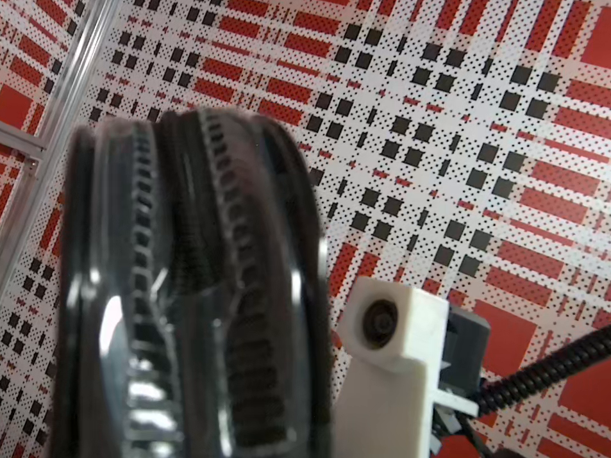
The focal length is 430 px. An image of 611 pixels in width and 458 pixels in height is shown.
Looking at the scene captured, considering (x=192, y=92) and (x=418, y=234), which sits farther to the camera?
(x=192, y=92)

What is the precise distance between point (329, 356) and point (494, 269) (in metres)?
0.59

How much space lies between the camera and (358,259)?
634mm

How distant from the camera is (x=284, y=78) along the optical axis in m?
0.67

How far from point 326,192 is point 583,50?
342 millimetres

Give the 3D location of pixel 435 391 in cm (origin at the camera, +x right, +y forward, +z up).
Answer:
(4.3, 17.4, -5.5)

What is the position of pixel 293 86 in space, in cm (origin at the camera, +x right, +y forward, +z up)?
(-2.4, 66.9, 20.2)

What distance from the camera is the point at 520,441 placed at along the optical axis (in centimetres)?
60.0

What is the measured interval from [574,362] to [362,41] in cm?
54.7

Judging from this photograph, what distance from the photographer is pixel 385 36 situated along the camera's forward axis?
665 millimetres

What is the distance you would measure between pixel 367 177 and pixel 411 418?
1.619 feet

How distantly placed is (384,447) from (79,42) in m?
0.76

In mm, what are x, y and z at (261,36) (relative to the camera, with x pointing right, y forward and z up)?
(-73, 682, 283)

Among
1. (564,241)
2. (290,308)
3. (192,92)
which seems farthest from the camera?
(192,92)

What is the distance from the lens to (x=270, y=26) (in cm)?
68.2

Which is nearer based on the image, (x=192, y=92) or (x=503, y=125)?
(x=503, y=125)

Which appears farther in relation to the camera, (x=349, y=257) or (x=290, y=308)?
(x=349, y=257)

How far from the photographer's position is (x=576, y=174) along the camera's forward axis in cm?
62.7

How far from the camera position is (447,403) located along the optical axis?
0.582 ft

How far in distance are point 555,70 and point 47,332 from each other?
822 millimetres

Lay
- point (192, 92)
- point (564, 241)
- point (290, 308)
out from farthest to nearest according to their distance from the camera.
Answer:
point (192, 92)
point (564, 241)
point (290, 308)

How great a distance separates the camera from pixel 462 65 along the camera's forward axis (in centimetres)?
65.2

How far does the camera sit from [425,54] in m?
0.66
